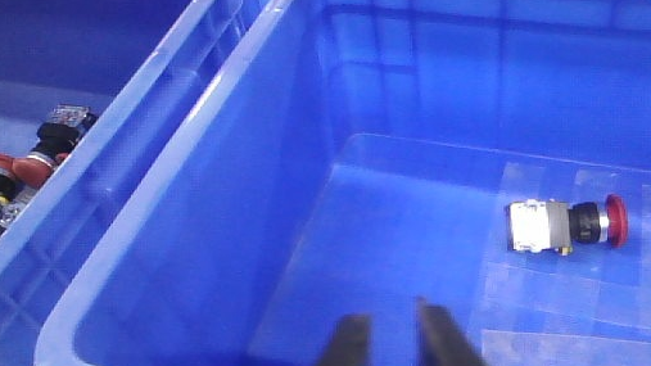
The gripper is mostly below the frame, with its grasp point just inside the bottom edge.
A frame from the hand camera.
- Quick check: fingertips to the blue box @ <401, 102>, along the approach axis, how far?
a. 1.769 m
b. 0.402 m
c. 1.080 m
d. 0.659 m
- b
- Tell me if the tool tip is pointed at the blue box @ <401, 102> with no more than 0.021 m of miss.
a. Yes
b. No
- b
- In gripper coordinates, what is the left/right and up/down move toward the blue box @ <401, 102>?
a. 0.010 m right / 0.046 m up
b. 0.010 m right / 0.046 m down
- b
